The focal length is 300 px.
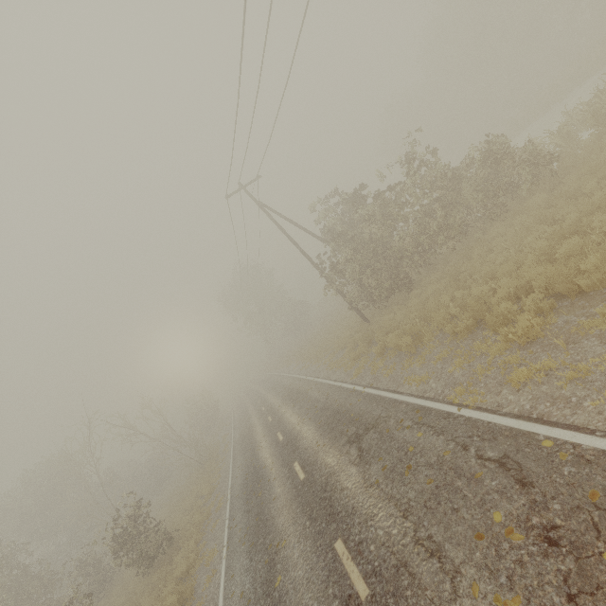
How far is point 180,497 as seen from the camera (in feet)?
76.9

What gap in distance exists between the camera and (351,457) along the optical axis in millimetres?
8242

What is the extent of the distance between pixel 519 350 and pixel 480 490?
11.0 feet

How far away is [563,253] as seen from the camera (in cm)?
737

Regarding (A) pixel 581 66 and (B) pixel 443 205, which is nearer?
(B) pixel 443 205

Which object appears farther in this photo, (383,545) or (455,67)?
(455,67)

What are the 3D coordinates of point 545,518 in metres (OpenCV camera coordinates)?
(2.98, 2.64, 3.72)

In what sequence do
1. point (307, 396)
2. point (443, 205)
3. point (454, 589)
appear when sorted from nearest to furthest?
point (454, 589) → point (443, 205) → point (307, 396)

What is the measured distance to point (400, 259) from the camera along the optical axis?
16.0 metres

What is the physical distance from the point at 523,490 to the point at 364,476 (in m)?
3.71

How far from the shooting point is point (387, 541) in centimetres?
524

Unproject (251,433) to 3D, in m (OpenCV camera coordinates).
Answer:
(-3.60, 9.08, 21.14)

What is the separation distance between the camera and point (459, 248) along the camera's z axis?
1541 centimetres

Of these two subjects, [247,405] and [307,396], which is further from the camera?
[247,405]

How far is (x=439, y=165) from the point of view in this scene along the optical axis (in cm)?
1456

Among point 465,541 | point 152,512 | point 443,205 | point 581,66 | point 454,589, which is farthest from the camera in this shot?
point 152,512

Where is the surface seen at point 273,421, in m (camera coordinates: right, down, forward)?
(-1.82, 7.24, 18.47)

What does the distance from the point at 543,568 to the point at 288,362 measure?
32.3 m

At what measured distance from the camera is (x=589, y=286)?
647 cm

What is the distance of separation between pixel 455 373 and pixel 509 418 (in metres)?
2.58
